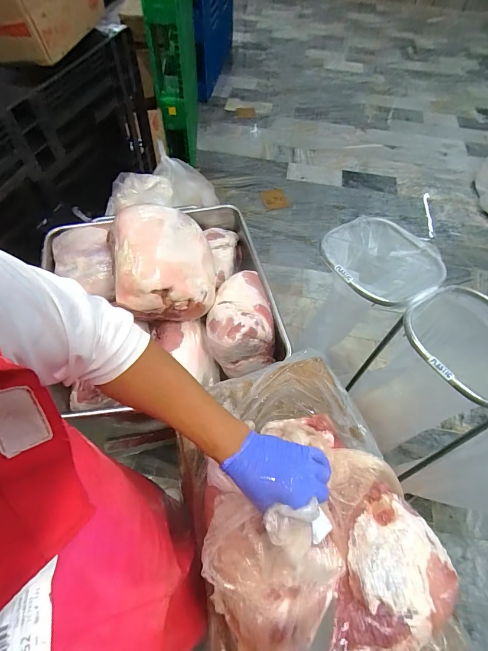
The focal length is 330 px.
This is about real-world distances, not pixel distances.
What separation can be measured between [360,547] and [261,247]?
5.493ft

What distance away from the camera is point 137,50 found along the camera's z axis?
1.854 metres

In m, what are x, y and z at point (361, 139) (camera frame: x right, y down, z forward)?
(0.804, -1.274, 2.265)

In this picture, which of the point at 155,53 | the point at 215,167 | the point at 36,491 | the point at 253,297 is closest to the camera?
the point at 36,491

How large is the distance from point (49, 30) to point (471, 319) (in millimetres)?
1377

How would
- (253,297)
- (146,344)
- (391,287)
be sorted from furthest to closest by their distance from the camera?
(253,297) > (391,287) > (146,344)

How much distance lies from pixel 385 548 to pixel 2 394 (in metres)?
0.502

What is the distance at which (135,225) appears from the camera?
84.1 cm

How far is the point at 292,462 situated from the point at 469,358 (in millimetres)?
788

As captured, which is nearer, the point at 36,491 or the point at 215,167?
the point at 36,491

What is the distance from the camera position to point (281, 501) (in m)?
0.410

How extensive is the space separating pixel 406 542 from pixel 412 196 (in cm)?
211.8

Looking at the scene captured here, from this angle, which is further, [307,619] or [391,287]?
[391,287]

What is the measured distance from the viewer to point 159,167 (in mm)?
1472

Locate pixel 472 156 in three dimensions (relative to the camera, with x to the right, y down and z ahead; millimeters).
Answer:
(1450, -1069, 2093)

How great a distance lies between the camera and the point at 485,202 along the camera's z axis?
195.8 centimetres

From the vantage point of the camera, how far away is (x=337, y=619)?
41.7 centimetres

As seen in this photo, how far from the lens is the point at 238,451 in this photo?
43.3 centimetres

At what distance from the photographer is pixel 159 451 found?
1.365 meters

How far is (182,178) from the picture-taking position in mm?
1577

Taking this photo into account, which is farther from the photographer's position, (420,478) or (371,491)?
(420,478)

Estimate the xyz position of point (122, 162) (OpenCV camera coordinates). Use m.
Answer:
(-0.534, -0.716, 1.454)

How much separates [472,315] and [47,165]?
1.309 metres
